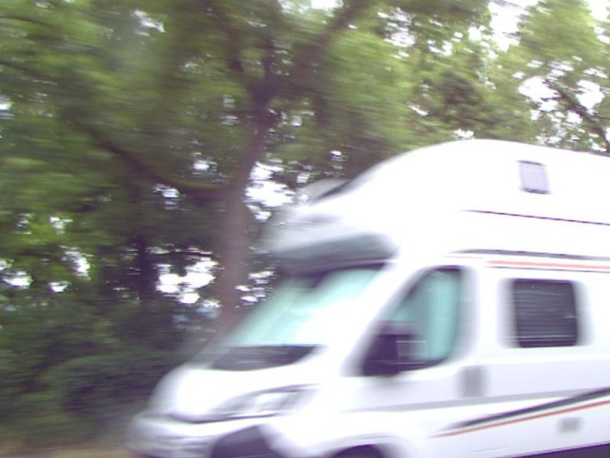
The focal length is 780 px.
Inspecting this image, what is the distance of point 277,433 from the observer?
467 centimetres

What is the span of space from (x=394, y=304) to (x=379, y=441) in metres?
0.91

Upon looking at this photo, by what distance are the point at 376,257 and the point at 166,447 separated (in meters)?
1.97

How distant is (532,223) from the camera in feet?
20.0

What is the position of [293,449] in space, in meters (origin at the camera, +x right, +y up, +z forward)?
(-0.06, -1.31, 4.72)

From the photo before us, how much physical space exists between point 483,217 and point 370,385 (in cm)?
163

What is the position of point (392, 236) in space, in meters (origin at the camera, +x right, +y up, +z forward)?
(0.62, -0.05, 5.46)

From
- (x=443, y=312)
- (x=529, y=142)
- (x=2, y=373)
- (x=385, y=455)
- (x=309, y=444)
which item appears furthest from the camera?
(x=2, y=373)

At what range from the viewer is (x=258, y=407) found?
4.78 m

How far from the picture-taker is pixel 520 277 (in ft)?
19.5

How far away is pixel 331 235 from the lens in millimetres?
5669

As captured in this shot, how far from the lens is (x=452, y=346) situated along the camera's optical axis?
5389mm

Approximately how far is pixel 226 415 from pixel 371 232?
155 cm

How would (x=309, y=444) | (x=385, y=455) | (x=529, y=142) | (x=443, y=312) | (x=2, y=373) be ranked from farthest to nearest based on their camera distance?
(x=2, y=373)
(x=529, y=142)
(x=443, y=312)
(x=385, y=455)
(x=309, y=444)

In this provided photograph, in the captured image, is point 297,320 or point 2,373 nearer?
point 297,320

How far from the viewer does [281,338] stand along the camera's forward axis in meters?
5.52

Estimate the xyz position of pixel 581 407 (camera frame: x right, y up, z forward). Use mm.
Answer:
(2264, -1390, 6084)

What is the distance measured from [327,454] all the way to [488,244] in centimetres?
202

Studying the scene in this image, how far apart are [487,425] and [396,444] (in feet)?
2.73

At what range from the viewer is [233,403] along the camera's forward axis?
5121 mm

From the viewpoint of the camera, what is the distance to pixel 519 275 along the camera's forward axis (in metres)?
5.96

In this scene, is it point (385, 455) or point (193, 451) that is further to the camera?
point (385, 455)

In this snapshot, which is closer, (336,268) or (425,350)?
(425,350)
